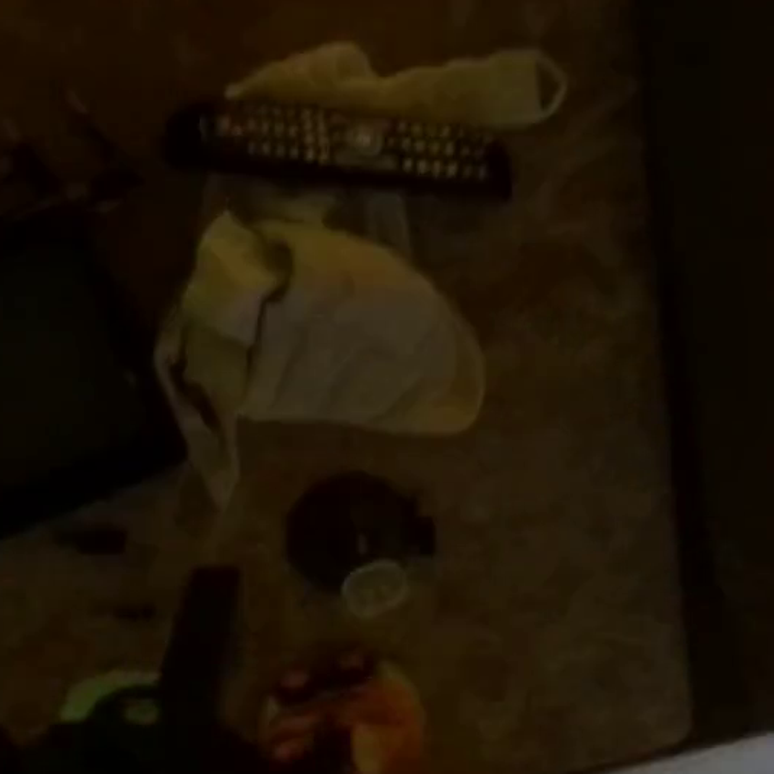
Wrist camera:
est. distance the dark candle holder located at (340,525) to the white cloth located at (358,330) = 156 mm
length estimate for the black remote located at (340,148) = 204 mm
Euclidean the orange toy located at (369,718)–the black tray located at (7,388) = 334 mm
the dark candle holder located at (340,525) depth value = 744 mm
